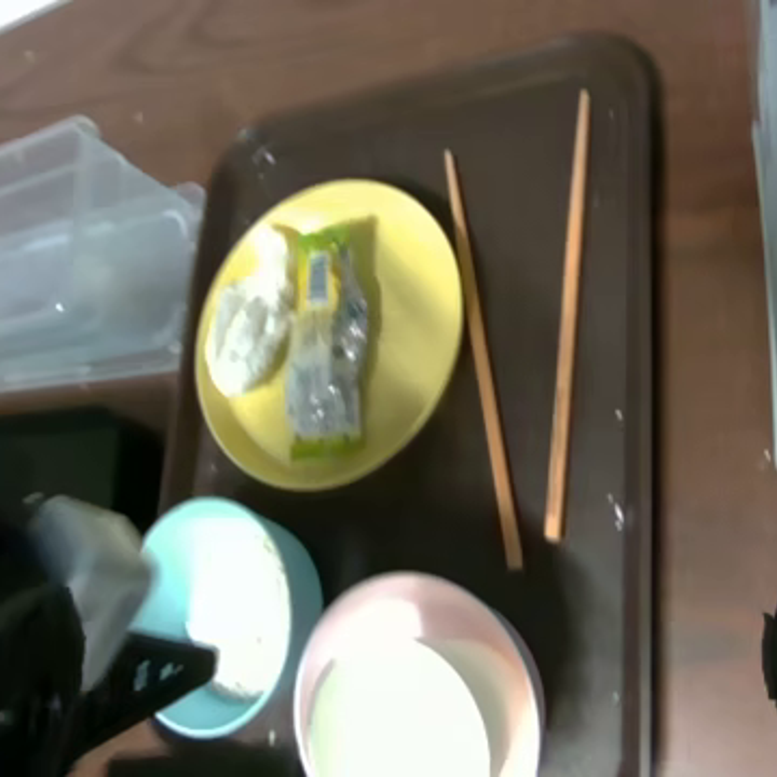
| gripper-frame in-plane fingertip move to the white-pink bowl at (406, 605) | 0.1 in to the left and 6.1 in down. |
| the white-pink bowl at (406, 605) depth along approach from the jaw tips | 7.1 in. |
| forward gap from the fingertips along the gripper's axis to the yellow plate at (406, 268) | 12.6 in. |
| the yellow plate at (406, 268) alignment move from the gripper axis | 0.2 in to the left and 1.4 in down. |
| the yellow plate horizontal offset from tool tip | 0.2 in to the left. |
